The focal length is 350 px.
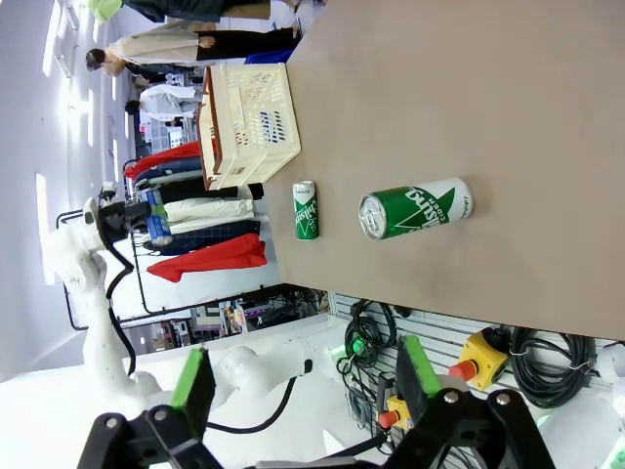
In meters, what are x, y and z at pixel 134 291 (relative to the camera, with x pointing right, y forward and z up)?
(-1.405, 2.537, -0.382)

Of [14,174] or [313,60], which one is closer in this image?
[313,60]

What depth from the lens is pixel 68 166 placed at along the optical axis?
12.143 ft

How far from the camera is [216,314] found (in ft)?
11.180

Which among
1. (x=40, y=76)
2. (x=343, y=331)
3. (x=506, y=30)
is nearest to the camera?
(x=506, y=30)

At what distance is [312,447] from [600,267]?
203.1 cm

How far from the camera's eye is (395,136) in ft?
1.661

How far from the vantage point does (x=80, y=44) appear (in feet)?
13.388

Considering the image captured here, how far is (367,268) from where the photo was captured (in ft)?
2.184

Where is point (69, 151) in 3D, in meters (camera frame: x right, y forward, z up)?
(-3.204, 3.787, 1.213)

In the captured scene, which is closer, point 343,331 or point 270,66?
point 270,66

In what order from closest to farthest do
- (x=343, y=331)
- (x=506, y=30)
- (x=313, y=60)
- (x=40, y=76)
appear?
(x=506, y=30) → (x=313, y=60) → (x=343, y=331) → (x=40, y=76)

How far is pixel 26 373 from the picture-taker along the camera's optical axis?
5.488ft

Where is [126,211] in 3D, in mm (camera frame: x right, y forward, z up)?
(-436, 751, 75)

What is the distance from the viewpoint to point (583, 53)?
0.212m

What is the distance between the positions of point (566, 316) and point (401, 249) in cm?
29.6

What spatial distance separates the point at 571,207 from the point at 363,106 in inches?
15.35

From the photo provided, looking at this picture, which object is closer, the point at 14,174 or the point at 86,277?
the point at 86,277

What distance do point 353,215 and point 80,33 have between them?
602.9cm

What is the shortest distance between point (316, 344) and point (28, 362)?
246.2 cm

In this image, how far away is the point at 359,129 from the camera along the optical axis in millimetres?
595

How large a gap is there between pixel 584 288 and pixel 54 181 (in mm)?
4380

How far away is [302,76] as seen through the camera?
2.500ft
